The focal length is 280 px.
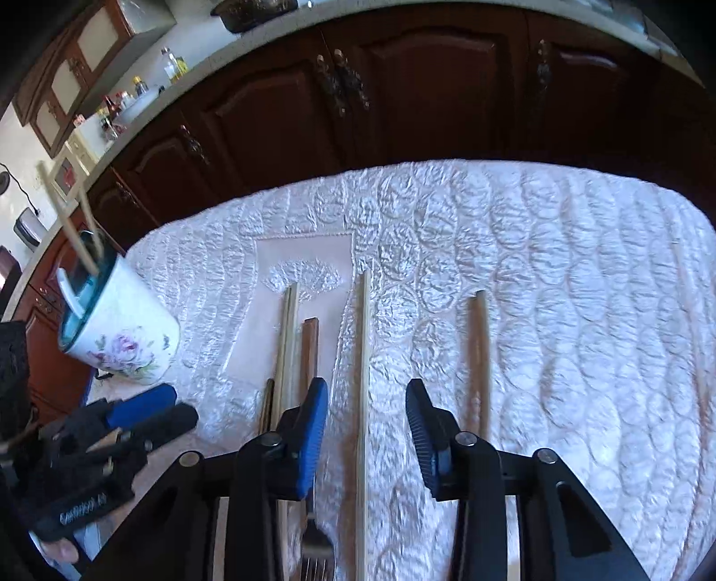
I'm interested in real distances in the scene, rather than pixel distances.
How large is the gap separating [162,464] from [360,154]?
2.177ft

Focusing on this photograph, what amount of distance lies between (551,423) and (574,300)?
8.4 centimetres

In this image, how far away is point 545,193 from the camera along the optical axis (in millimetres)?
156

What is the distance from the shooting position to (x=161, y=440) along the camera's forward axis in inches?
4.37

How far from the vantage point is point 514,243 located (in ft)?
0.545

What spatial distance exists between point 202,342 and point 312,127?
20.82 inches

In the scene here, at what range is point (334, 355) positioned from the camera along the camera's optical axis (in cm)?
18.7

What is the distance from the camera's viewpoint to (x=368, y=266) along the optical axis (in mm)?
207

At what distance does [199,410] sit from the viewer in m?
0.195

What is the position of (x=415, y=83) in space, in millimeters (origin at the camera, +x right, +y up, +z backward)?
(108, 462, -391)

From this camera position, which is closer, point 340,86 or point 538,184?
point 538,184

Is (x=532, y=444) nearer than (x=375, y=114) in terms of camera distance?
Yes

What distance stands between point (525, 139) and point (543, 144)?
0.048 m

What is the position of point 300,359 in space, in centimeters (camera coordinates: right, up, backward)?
(-4.3, -3.0, -19.3)

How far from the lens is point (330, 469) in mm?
149

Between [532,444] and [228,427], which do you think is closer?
[532,444]

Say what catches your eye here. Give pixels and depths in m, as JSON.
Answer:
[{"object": "white quilted cloth", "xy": [560, 277], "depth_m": 0.153}, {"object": "wood-handled fork", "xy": [310, 353], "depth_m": 0.191}]

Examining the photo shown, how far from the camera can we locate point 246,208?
0.793ft
